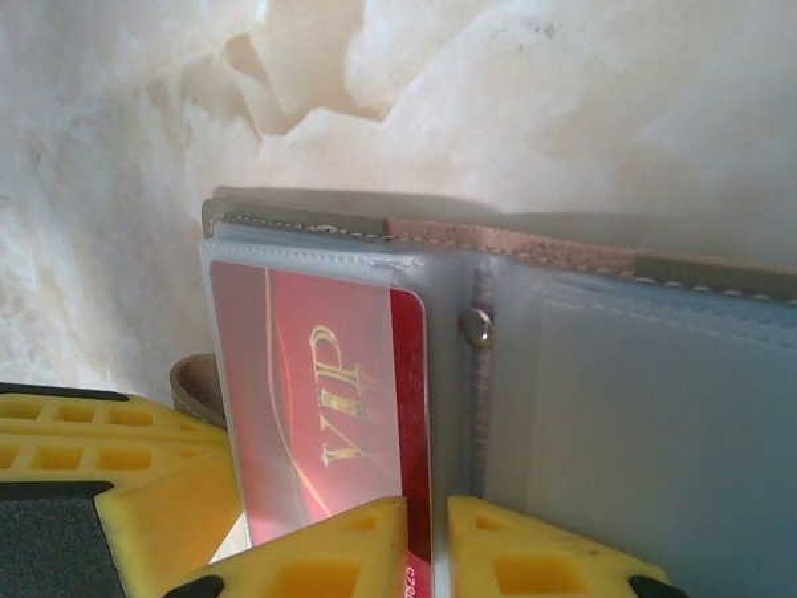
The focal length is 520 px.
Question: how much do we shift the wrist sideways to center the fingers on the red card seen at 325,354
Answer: Left: 18 millimeters.

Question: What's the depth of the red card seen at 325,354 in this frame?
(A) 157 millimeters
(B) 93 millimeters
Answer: B

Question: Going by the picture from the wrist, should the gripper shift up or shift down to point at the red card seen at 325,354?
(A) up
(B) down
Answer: A

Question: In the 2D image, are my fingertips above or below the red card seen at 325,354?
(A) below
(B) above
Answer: A

